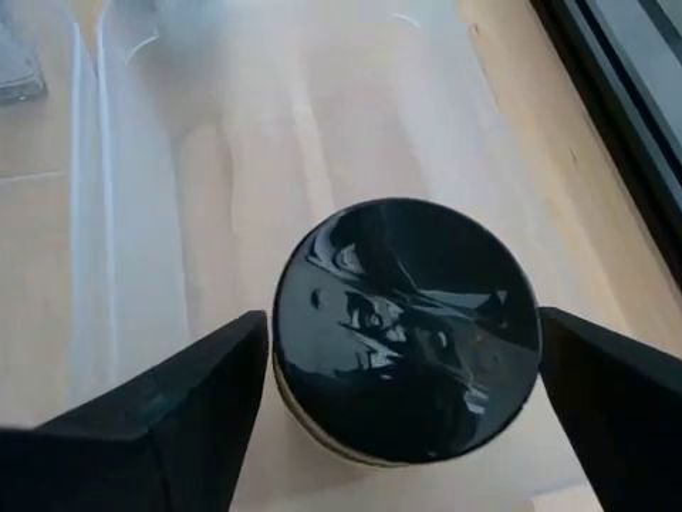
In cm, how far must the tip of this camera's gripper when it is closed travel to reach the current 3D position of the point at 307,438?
8.5

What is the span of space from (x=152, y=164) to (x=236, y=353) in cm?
16.0

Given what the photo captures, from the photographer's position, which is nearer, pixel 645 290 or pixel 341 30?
pixel 645 290

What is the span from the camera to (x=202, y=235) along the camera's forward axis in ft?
0.674

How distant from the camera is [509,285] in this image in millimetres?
86

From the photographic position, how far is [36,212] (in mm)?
204

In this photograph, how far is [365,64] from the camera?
0.256 metres

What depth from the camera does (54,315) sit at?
0.186 meters

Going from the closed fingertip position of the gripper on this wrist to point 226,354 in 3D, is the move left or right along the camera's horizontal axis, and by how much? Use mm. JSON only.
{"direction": "left", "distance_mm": 33}

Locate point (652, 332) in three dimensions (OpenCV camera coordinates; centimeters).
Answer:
(13.8, 3.4, 20.1)

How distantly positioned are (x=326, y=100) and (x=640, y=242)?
0.563ft

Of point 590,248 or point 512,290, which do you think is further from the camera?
point 590,248

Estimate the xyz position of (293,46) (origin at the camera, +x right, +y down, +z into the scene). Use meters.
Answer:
(-0.026, -0.117, 0.258)

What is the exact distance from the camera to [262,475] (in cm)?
16.8

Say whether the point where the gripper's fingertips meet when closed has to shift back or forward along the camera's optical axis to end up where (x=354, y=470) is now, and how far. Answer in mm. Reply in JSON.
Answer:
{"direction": "forward", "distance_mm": 61}

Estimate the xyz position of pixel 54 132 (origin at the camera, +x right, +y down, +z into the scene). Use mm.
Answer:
(-137, -59, 222)

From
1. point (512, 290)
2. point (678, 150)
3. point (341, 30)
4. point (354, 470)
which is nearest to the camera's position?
point (512, 290)

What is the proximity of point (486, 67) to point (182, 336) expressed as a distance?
0.708 ft

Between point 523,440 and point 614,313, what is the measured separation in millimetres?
73

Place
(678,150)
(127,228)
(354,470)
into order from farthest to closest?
(678,150) > (127,228) > (354,470)

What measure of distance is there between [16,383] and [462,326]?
0.174 metres

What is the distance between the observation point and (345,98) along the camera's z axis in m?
0.244

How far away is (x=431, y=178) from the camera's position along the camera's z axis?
0.227 metres

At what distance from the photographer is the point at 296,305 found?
8.3 cm

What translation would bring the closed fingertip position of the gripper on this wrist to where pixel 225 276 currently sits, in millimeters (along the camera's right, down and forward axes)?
(-62, -10, 89)

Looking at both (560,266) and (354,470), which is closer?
(354,470)

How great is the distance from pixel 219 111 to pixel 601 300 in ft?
0.668
